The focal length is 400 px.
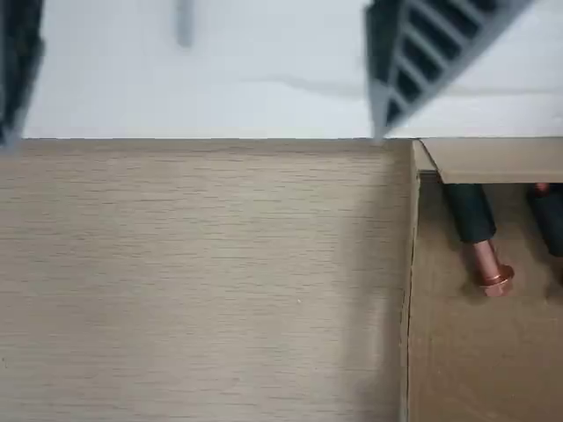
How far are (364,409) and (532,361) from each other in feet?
0.390

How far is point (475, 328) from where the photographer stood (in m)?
0.274

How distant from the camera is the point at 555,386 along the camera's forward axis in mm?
269

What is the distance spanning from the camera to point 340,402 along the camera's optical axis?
11.55 inches

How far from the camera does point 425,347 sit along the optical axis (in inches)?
10.95

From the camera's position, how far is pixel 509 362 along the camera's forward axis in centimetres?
27.2

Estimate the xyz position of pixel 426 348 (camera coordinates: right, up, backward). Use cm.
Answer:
(10.4, -10.0, -27.8)

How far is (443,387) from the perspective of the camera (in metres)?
0.277

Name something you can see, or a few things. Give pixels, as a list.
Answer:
- cardboard box [415,263]

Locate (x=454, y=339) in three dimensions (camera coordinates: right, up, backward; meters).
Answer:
(0.122, -0.093, -0.276)

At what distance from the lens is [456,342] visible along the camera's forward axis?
276mm

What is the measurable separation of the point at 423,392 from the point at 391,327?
0.154 ft

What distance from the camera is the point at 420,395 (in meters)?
0.279
